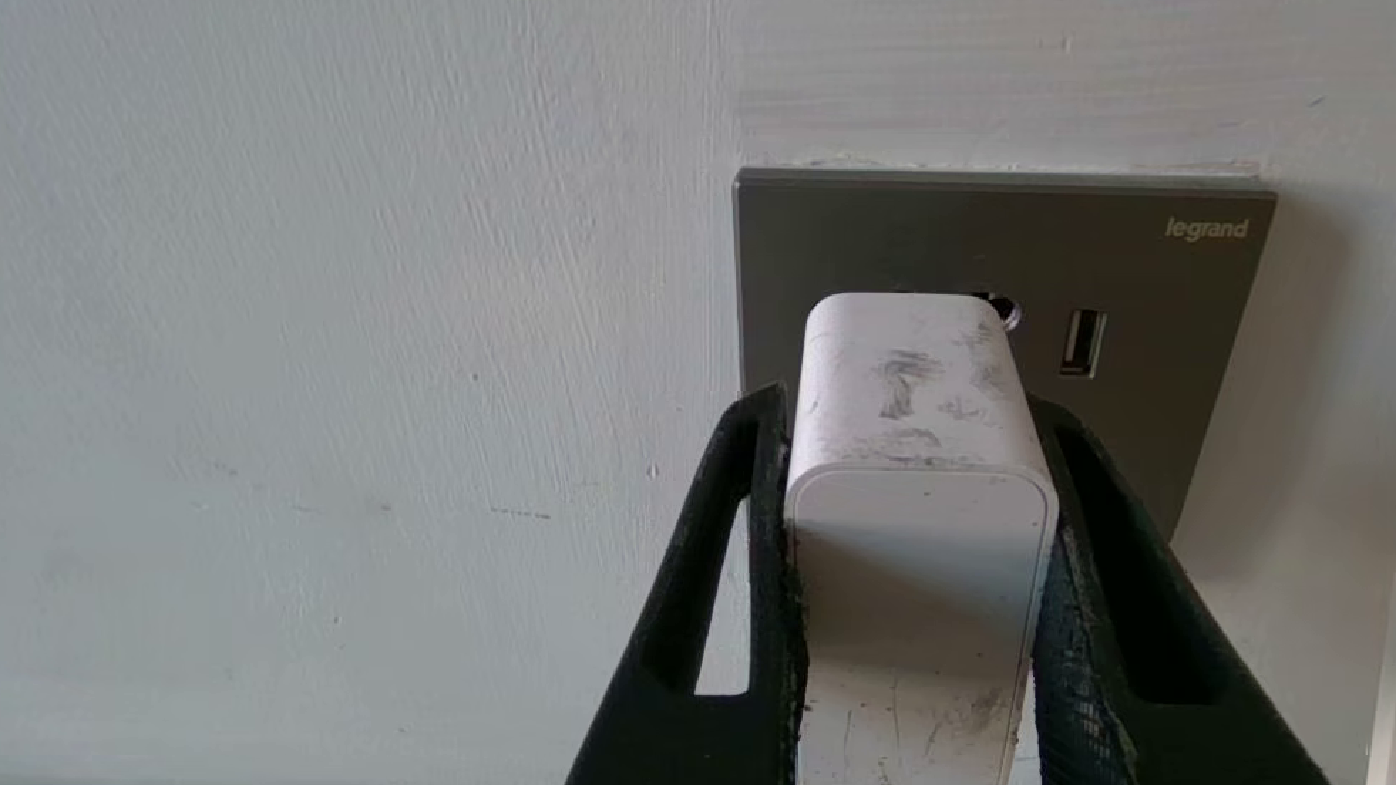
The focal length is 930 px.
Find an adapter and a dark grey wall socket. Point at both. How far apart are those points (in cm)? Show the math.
Adapter: pixel (922, 546), depth ≈ 10.0 cm
Dark grey wall socket: pixel (1147, 307), depth ≈ 16.0 cm
Gap across the image ≈ 5.8 cm
Depth gap = 16.0 − 10.0 = 6.0 cm
Straight-line distance = √(gap across the image² + depth gap²) = √(5.8² + 6.0²) = 8.3 cm
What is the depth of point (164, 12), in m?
0.151
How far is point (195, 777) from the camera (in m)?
0.263
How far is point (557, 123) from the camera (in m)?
0.155
